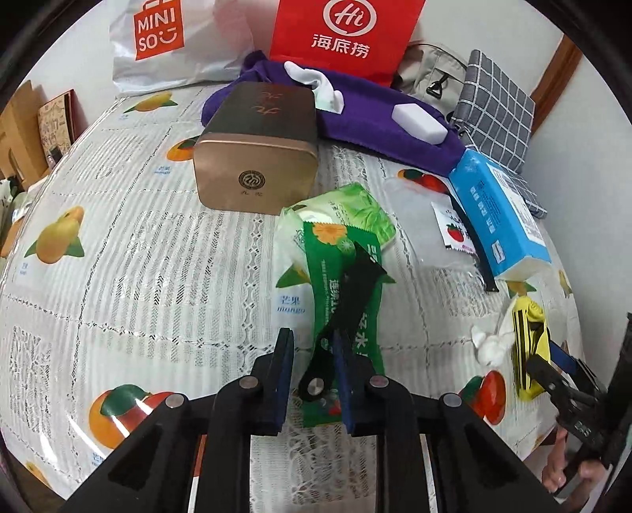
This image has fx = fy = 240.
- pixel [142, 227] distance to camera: 15.0 centimeters
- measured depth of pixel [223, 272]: 14.9 centimeters
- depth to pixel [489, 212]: 20.8 centimeters
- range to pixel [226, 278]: 14.7 centimeters
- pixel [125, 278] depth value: 13.0 centimeters
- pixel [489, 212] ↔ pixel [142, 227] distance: 33.1 centimeters
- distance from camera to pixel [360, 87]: 32.7 centimeters
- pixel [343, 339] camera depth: 10.6 centimeters
